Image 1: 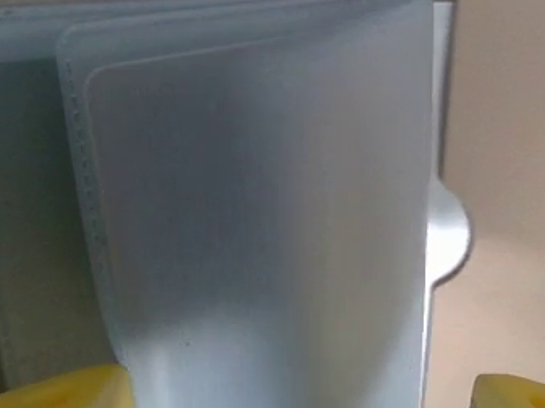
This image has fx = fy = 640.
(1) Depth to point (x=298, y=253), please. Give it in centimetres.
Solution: 10.4 cm.
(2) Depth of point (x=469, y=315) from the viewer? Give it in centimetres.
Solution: 12.8 cm.
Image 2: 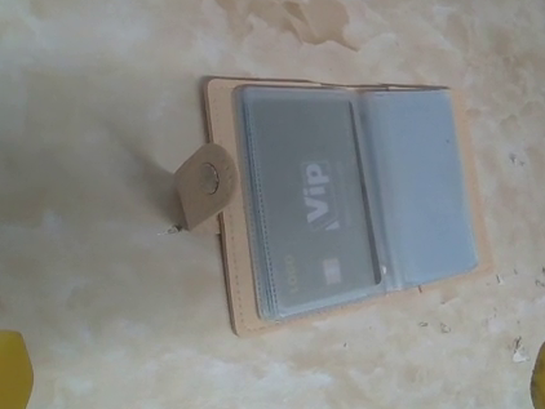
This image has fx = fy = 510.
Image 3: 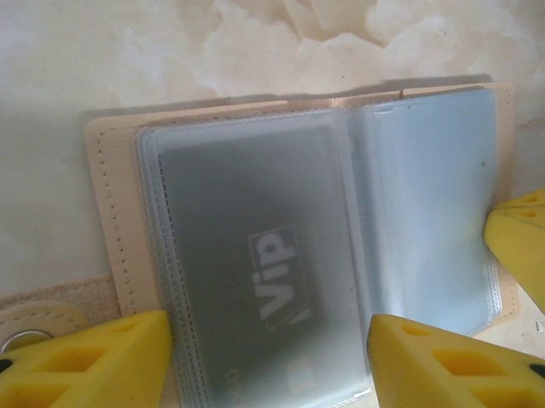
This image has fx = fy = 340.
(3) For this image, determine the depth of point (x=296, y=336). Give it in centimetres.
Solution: 10.4 cm.
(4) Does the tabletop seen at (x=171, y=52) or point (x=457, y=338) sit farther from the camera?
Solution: The tabletop seen at (x=171, y=52).
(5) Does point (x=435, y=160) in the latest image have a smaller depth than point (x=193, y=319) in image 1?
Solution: No.
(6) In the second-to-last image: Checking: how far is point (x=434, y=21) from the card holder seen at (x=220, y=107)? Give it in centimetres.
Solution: 16.1 cm.
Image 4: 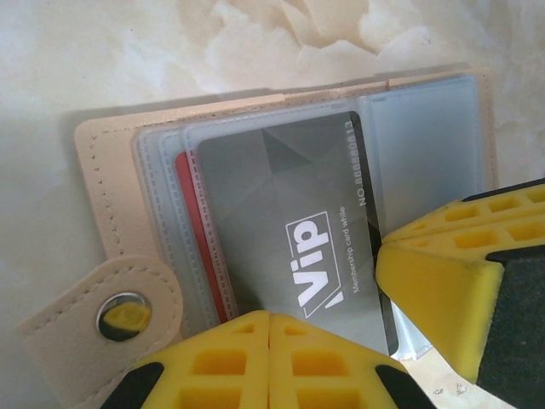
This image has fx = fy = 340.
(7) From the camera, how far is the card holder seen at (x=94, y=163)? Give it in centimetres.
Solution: 8.2 cm.
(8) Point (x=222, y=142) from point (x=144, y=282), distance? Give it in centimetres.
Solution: 4.1 cm.
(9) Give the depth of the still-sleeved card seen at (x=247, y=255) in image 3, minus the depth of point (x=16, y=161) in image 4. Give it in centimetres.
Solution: 2.3 cm.
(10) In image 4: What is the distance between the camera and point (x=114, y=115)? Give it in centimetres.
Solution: 8.4 cm.
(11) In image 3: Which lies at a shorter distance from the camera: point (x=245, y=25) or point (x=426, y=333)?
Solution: Point (x=426, y=333).
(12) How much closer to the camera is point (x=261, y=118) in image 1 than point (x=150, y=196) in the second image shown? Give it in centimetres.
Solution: 9.8 cm.
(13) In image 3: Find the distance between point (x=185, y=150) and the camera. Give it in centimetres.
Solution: 9.1 cm.
